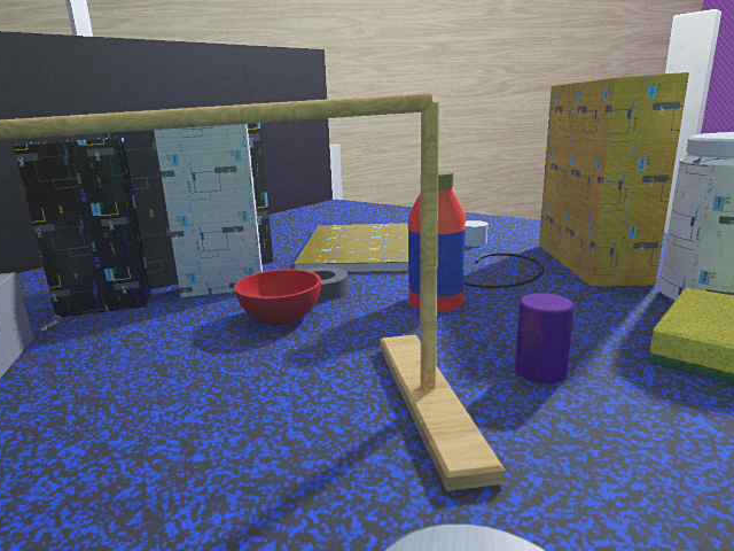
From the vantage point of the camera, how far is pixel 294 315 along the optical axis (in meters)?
0.438

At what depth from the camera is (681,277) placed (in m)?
0.462

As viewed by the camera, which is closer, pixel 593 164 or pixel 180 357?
pixel 180 357

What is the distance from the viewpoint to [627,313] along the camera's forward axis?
461 millimetres

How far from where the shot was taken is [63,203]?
17.95 inches

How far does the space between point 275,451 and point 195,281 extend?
0.298 metres

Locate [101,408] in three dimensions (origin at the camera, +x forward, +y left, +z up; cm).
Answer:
(32.7, 18.6, -9.2)

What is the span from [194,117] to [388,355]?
216 mm

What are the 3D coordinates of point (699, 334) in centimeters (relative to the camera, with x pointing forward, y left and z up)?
(35.8, -22.3, -4.0)

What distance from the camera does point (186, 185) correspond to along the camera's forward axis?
49.7 centimetres

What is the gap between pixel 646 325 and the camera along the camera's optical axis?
0.437 m

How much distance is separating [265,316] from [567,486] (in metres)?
0.268

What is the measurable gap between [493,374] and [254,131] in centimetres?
40.7

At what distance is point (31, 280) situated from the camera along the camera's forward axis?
60.9 cm

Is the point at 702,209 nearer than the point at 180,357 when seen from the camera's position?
No

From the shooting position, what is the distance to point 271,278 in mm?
494

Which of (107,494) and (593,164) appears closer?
(107,494)
